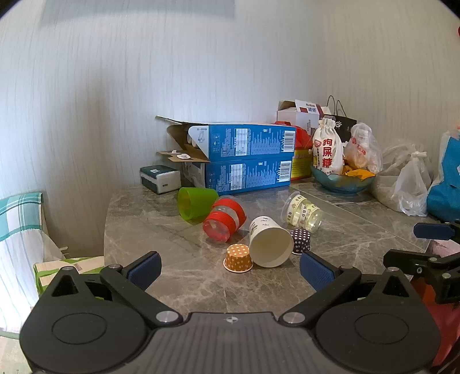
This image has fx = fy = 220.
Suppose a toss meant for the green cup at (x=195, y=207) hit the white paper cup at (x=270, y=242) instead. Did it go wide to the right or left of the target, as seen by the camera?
Right.
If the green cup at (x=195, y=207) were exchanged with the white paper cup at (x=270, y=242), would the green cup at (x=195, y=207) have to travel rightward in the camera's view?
Yes.
